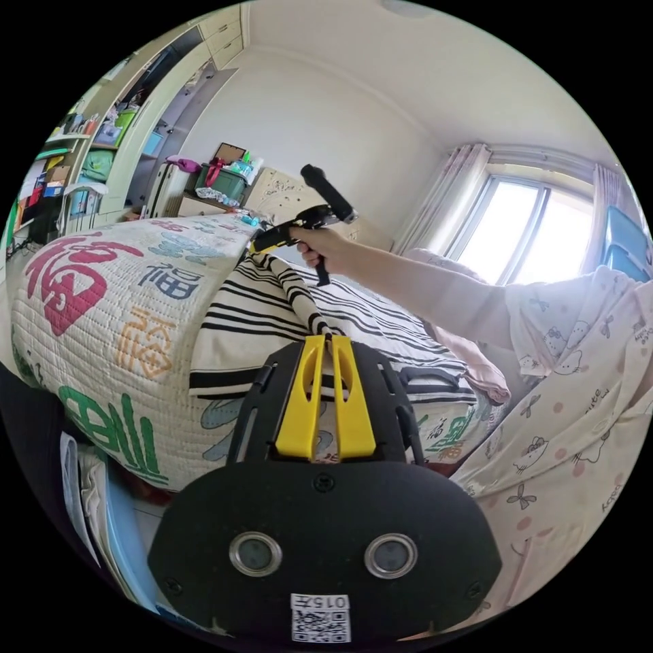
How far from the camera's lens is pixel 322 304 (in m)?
0.49

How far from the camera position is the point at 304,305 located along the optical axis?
14.45 inches
